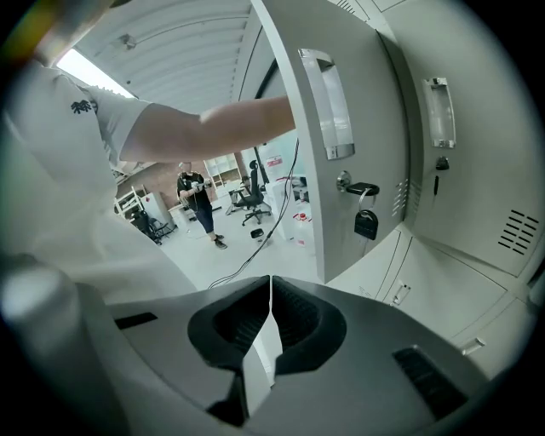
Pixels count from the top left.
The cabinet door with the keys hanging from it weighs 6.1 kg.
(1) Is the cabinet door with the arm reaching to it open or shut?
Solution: Open
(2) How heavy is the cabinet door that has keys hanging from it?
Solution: 6.1 kg
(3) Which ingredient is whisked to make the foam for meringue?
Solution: Egg whites
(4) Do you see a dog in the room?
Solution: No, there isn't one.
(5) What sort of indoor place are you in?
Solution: An office or lab-like room
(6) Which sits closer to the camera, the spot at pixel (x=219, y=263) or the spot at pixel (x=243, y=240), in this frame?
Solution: spot at pixel (x=219, y=263)
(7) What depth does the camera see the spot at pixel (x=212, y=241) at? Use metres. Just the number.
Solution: 2.45
